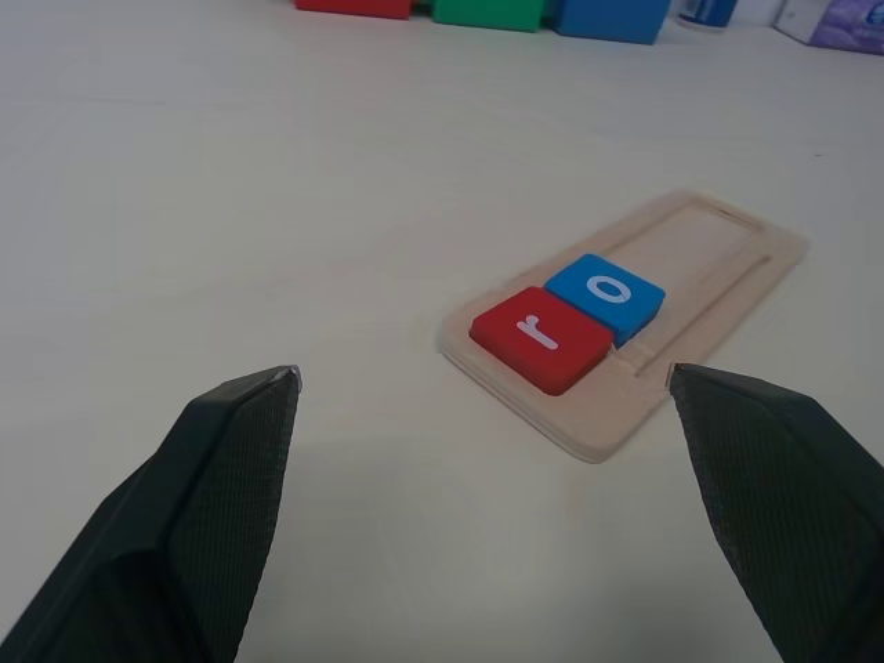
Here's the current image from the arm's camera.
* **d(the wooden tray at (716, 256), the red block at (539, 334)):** 10.9 cm.
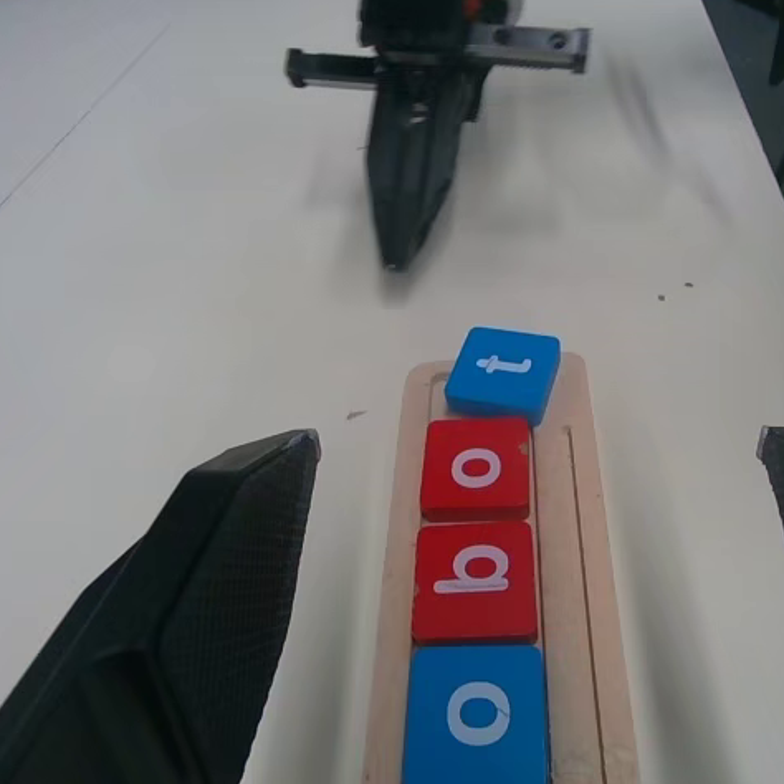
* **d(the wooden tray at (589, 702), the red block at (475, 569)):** 3.7 cm.
